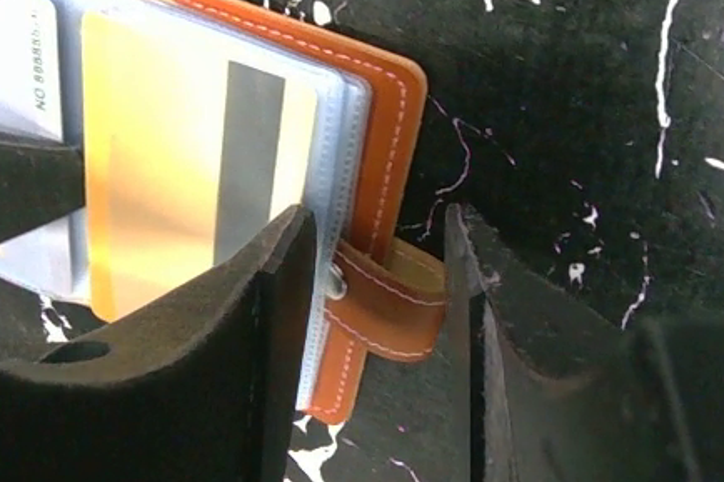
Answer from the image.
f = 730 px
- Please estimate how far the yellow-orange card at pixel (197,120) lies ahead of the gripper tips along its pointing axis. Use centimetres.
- About 1.9 centimetres
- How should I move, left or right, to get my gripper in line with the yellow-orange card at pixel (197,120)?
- Left
